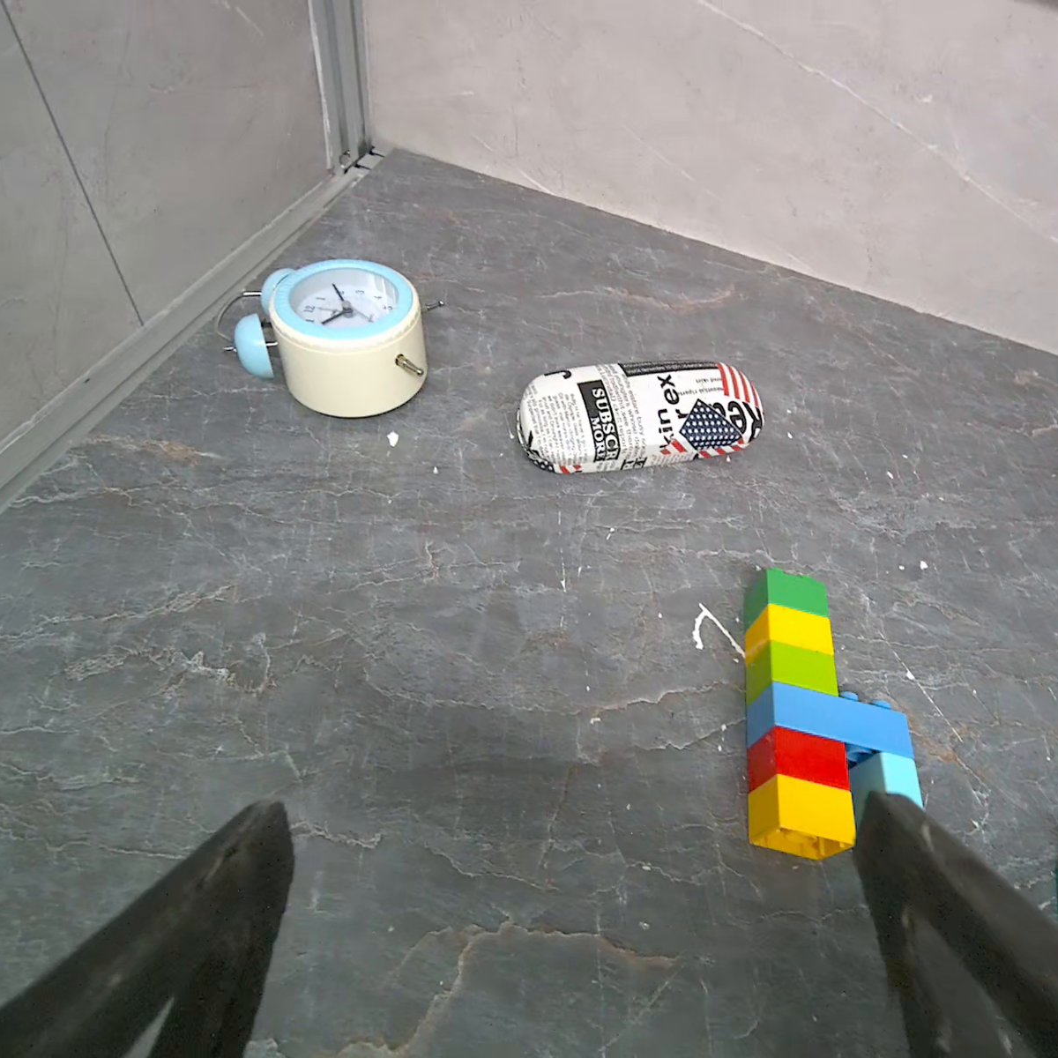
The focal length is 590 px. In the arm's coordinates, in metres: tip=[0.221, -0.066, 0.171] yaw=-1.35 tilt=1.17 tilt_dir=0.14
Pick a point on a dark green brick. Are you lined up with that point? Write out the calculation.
Dark green brick: pixel (779, 589)
Spot straight below the gripper: (492, 948)
Error right in the image ≈ 0.128 m
Error up in the image ≈ 0.138 m
Image right, in the arm's axes = (cos(yaw), sin(yaw)) = (cos(-1.35), sin(-1.35)) = (0.219, -0.976)
Image up, in the arm's axes = (-sin(yaw), cos(yaw)) = (0.976, 0.219)
Move = error right × image right + error up × image up = 0.128 × (0.219, -0.976) + 0.138 × (0.976, 0.219) = (0.163, -0.095) m
Target = tip + move = (0.221, -0.066) + (0.163, -0.095) = (0.384, -0.161) m
Length of the move = √(0.163² + (-0.095)²) = 0.189 m
Lined up (within 0.02 m)? 0.189 ≥ 0.02, so no
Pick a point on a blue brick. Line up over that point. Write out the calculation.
Blue brick: pixel (868, 729)
Spot straight below the gripper: (492, 948)
Error right in the image ≈ 0.156 m
Error up in the image ≈ 0.074 m
Image right, in the arm's axes = (cos(yaw), sin(yaw)) = (cos(-1.35), sin(-1.35)) = (0.219, -0.976)
Image up, in the arm's axes = (-sin(yaw), cos(yaw)) = (0.976, 0.219)
Move = error right × image right + error up × image up = 0.156 × (0.219, -0.976) + 0.074 × (0.976, 0.219) = (0.106, -0.136) m
Target = tip + move = (0.221, -0.066) + (0.106, -0.136) = (0.327, -0.202) m
Length of the move = √(0.106² + (-0.136)²) = 0.172 m
Lined up before the move (within 0.02 m)? 0.172 ≥ 0.02, so no
